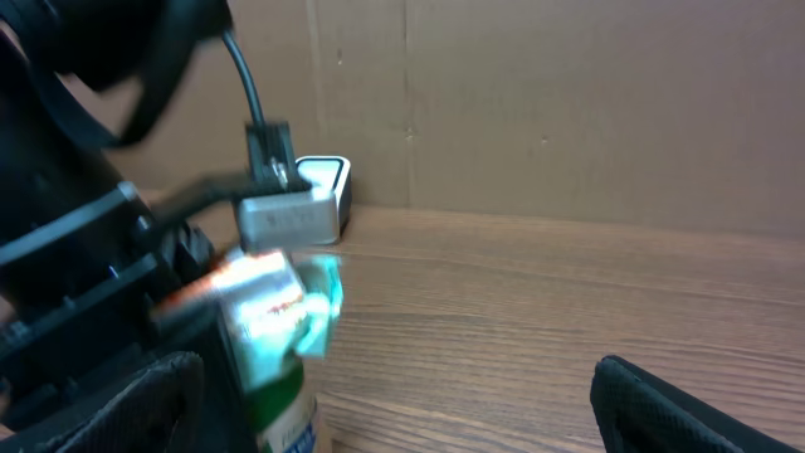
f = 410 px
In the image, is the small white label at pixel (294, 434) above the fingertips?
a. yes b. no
b
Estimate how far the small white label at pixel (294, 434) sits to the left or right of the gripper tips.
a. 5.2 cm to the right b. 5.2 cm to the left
b
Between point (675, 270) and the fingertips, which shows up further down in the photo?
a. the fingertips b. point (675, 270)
a
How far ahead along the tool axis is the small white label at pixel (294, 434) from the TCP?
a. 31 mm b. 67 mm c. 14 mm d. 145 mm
b
